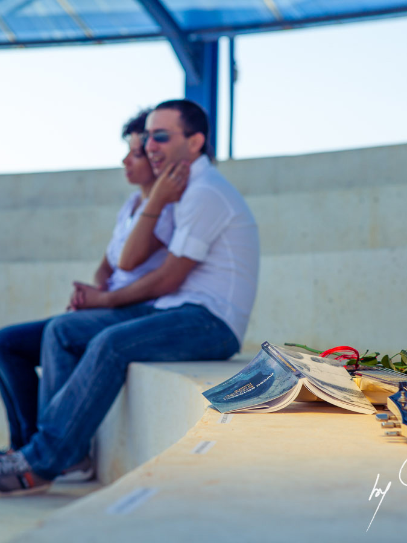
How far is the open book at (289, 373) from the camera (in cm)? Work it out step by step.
Edges: (202, 392), (364, 394)
Actual size ≈ 35.4 cm
Size in the image = sqrt((364 - 202)^2 + (394 - 392)^2) = 162 px
Focal length ≈ 790 px
Depth = focal length * actual size / size in the image = 790 * 35.4 / 162 = 172.6 cm
